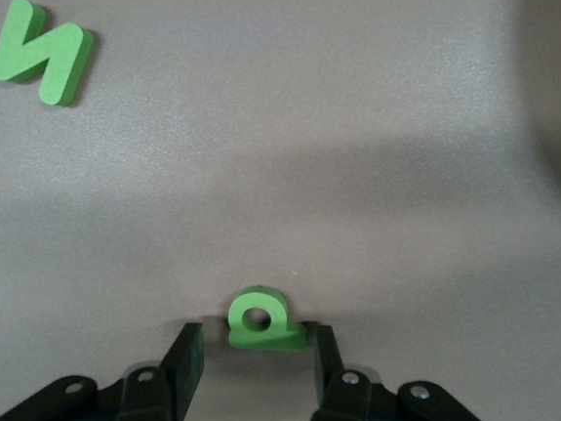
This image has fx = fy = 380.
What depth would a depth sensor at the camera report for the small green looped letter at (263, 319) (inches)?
~6.2 inches.
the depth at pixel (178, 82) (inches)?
~5.8 inches.
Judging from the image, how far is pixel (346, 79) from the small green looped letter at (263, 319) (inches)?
~4.0 inches.
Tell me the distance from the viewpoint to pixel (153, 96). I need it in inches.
~5.8 inches.
